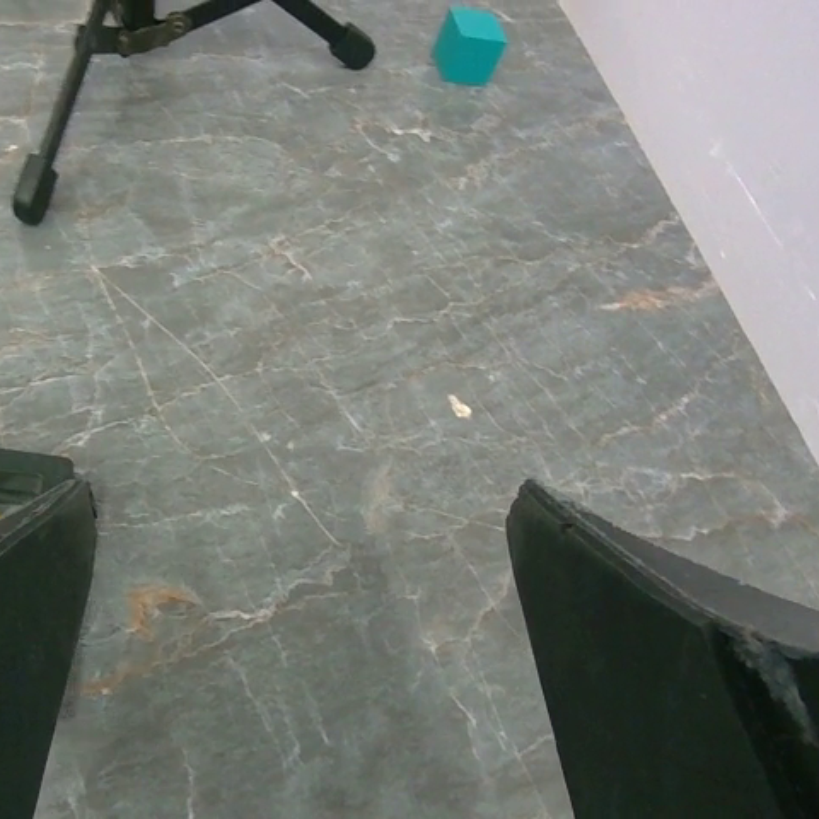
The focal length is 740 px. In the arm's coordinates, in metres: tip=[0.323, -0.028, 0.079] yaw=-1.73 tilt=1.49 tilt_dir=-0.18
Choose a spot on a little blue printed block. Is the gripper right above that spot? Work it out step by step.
Little blue printed block: at (470, 43)
Spot straight below the gripper: (245, 608)
Offset right in the picture ≈ 0.090 m
Offset up in the picture ≈ 0.276 m
Picture right, in the arm's axes = (cos(yaw), sin(yaw)) = (cos(-1.73), sin(-1.73)) = (-0.159, -0.987)
Picture up, in the arm's axes = (-sin(yaw), cos(yaw)) = (0.987, -0.159)
Move = offset right × picture right + offset up × picture up = 0.090 × (-0.159, -0.987) + 0.276 × (0.987, -0.159) = (0.258, -0.133) m
New position = tip + move = (0.323, -0.028) + (0.258, -0.133) = (0.581, -0.161) m
Distance to move = √(0.258² + (-0.133)²) = 0.290 m
Lined up (within 0.02 m)? 0.290 ≥ 0.02, so no
